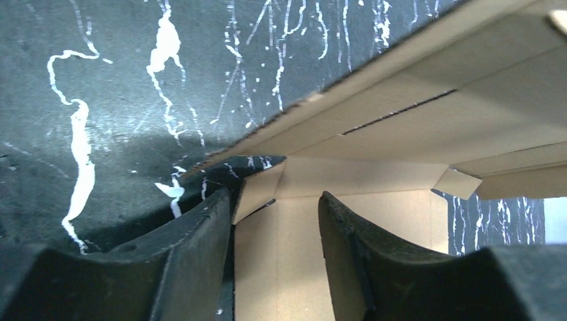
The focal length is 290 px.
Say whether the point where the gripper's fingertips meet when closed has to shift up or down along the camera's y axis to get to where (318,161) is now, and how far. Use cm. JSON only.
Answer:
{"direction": "up", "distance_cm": 1.9}

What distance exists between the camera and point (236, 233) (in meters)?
0.158

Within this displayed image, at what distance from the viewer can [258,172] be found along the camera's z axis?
0.546ft

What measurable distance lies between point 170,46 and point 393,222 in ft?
0.703

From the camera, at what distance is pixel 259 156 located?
16.8cm

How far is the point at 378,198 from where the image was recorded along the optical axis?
0.235m

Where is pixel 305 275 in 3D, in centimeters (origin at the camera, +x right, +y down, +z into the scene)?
(1.7, 7.2, 18.5)

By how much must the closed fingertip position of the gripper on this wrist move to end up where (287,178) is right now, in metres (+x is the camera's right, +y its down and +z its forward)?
(0.008, -0.008, 0.028)

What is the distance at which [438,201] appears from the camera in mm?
296

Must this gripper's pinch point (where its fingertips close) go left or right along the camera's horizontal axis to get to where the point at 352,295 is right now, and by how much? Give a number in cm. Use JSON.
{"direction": "right", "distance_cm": 2.3}

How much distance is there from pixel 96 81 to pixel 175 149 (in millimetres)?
43

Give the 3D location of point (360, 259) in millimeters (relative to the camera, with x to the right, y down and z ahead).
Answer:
(21, 25, 75)

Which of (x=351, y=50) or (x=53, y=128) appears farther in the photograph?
(x=351, y=50)

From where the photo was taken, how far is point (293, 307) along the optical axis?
178 mm

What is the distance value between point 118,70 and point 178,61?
28 millimetres

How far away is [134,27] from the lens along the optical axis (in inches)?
5.13

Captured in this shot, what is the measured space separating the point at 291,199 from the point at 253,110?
5.9 cm

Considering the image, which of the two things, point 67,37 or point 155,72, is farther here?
point 155,72

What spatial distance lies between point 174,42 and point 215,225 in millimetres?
93

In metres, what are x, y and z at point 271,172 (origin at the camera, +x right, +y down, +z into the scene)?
(-0.004, 0.005, 0.167)

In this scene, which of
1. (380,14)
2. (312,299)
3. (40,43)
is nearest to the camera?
(40,43)

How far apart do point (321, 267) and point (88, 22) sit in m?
0.185

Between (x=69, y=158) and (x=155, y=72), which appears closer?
(x=69, y=158)

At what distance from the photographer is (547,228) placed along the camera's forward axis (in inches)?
22.78

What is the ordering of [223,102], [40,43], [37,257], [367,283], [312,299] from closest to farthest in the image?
[37,257] → [367,283] → [40,43] → [223,102] → [312,299]

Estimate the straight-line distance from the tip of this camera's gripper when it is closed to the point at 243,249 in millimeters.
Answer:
36

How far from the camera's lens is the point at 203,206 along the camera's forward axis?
120 millimetres
